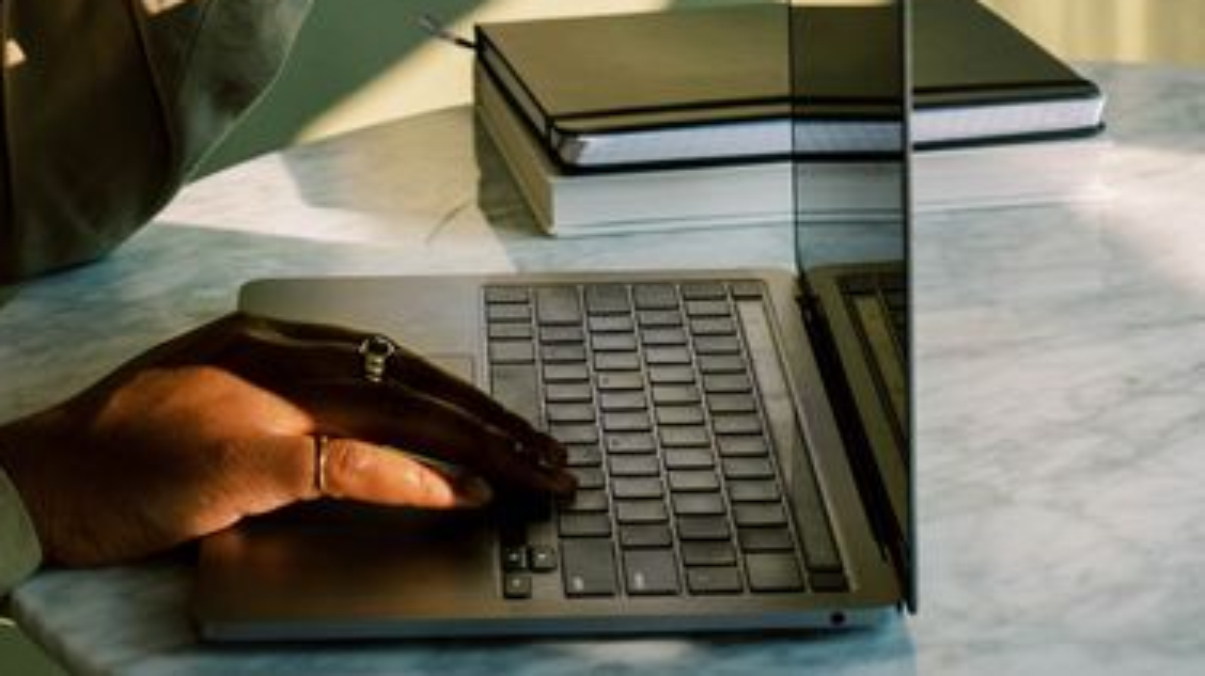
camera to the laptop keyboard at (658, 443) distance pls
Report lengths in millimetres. About 1237mm.
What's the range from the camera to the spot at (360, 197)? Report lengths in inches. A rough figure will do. About 58in.
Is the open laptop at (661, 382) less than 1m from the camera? No.
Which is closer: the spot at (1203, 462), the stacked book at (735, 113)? The spot at (1203, 462).
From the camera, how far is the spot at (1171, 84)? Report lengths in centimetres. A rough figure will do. About 158cm.
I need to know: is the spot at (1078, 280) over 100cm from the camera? Yes.
